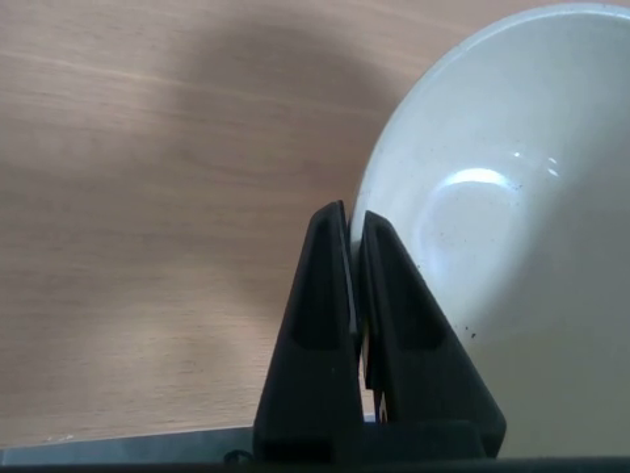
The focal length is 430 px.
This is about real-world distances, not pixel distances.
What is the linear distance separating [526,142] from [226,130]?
0.423 feet

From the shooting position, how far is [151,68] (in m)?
0.177

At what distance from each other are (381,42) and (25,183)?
0.179 m

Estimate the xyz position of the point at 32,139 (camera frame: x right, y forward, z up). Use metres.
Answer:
(-0.100, 0.152, 0.034)

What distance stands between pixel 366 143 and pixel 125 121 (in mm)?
105

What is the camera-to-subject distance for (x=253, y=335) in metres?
0.159

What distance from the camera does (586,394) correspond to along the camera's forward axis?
170mm

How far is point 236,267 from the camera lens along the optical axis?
164mm

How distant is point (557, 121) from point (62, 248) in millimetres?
197

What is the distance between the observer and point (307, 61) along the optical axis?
0.207m

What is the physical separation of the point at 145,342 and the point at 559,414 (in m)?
0.160

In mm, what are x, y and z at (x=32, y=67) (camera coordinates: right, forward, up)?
(-106, 160, 63)

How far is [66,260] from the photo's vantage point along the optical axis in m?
0.145

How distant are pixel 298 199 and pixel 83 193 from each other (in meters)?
0.081

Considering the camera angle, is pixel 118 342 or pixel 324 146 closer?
pixel 118 342

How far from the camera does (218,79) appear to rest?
18.7cm

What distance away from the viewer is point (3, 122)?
0.151m

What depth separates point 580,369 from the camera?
177mm

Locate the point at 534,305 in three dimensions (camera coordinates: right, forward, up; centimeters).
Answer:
(10.1, 19.4, -3.2)
